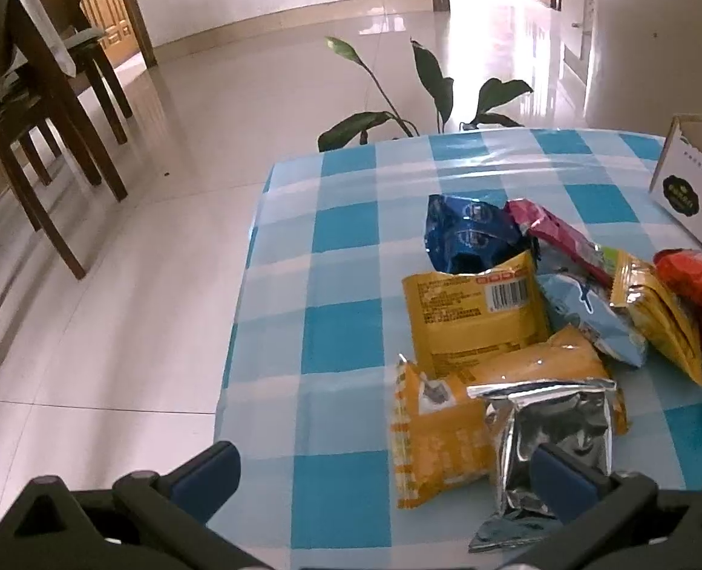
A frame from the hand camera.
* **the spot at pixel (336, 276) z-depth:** 33.9 centimetres
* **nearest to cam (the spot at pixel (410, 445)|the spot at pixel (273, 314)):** the spot at pixel (410, 445)
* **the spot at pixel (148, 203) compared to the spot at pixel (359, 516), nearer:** the spot at pixel (359, 516)
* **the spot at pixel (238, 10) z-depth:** 221.5 centimetres
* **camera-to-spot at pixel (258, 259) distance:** 37.6 centimetres
